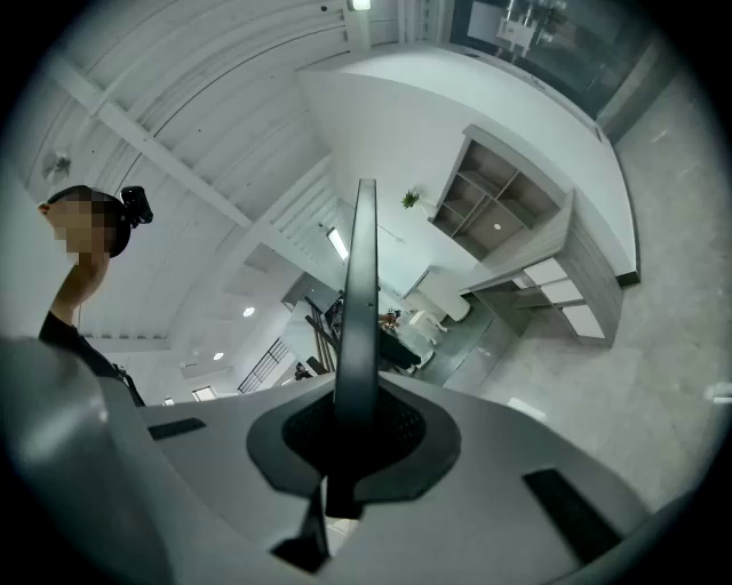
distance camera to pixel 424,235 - 77 inches
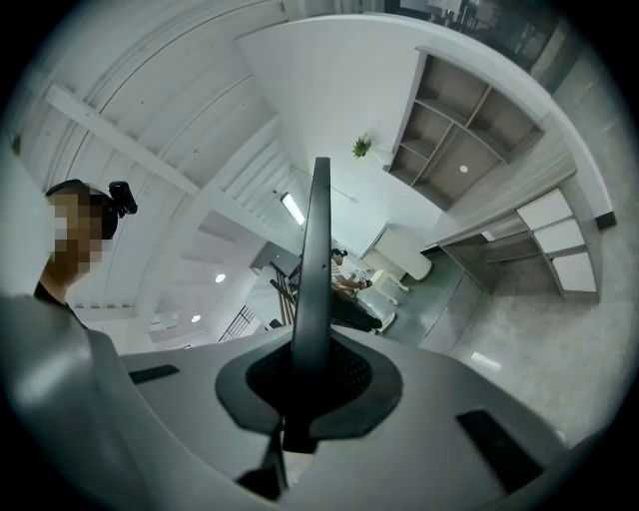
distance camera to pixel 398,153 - 36 inches
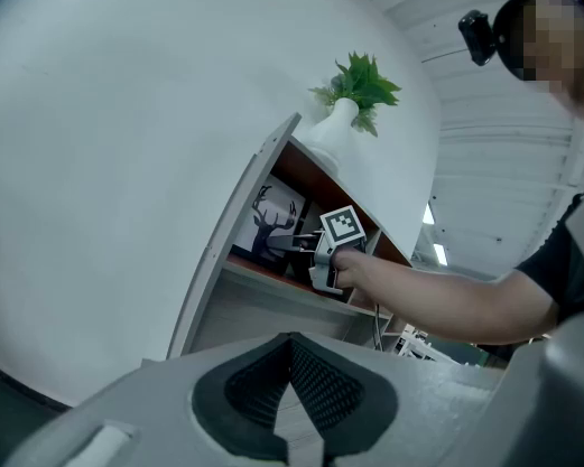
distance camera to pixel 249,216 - 13 inches
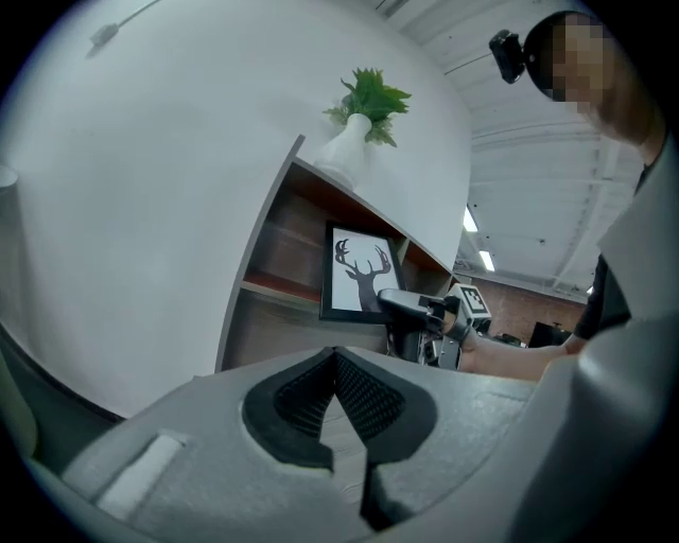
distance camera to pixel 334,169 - 10 inches
